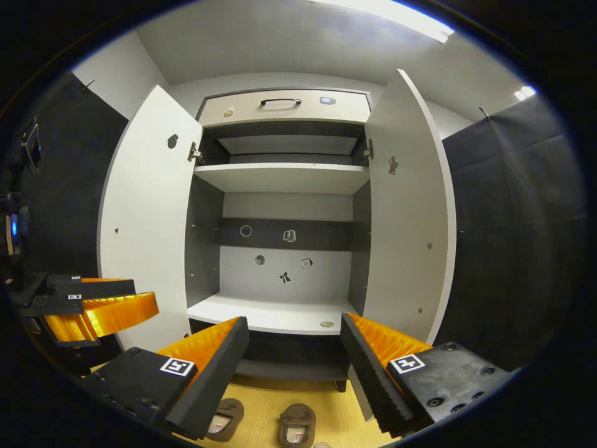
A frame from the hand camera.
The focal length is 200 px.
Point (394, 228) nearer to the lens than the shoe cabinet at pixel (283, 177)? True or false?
true
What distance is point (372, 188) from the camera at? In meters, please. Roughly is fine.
0.45 meters
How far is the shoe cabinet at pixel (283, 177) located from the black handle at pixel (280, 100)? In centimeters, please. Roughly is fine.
29 centimeters
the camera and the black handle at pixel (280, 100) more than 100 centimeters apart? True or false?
false
